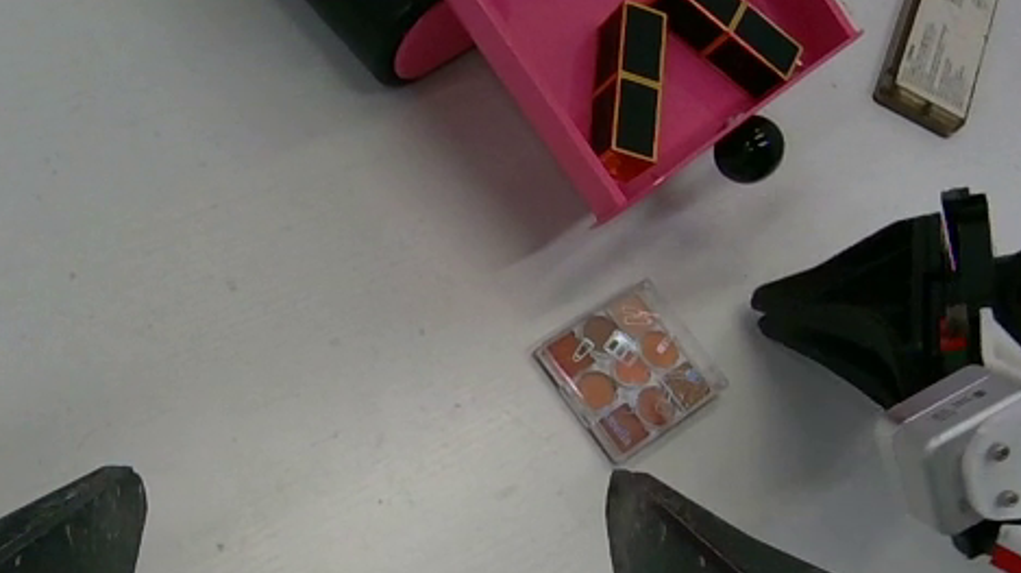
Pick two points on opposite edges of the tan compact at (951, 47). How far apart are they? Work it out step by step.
Actual size ≈ 5.6 cm
Endpoints: (896, 29), (983, 58)
Apparent size = √((983 - 896)² + (58 - 29)²) = 92 px
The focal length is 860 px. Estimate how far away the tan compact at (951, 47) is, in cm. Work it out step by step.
Depth = focal length × actual size / apparent size = 860 × 5.6 / 92 = 52.3 cm
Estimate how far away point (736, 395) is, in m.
0.41
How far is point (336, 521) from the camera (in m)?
0.36
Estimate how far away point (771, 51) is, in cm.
39.8
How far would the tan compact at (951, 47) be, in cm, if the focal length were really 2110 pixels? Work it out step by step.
Depth = focal length × actual size / apparent size = 2110 × 5.6 / 92 = 128.4 cm
